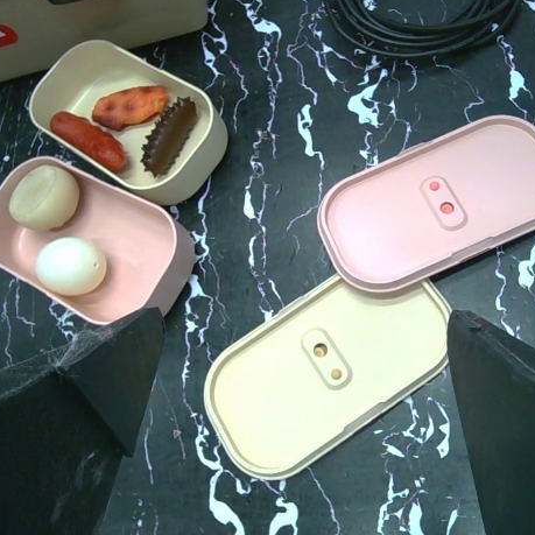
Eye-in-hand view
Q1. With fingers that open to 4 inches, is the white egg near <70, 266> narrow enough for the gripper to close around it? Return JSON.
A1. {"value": true}

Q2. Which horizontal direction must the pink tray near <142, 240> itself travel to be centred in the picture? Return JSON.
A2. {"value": "right"}

